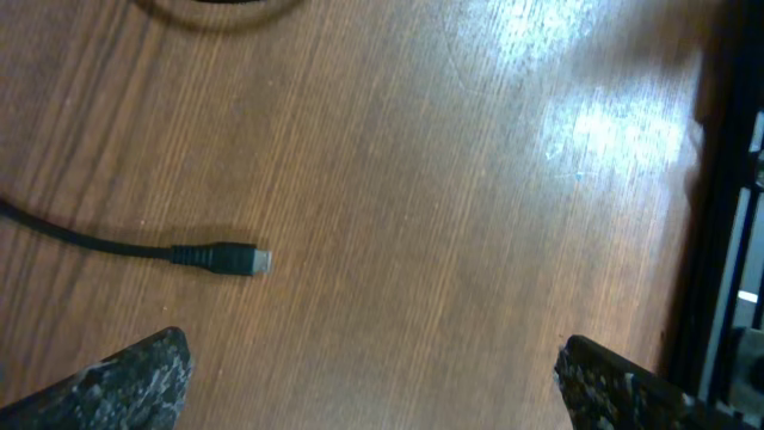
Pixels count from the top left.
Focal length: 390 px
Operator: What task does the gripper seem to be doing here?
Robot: Probably reaching for a cable
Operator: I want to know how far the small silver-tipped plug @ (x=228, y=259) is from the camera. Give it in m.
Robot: 0.184 metres
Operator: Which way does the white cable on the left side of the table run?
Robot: The cable is black, and it runs in from the left edge.
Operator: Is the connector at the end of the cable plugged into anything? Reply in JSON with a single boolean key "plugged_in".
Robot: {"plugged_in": false}
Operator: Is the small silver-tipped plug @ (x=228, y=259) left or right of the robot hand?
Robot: left
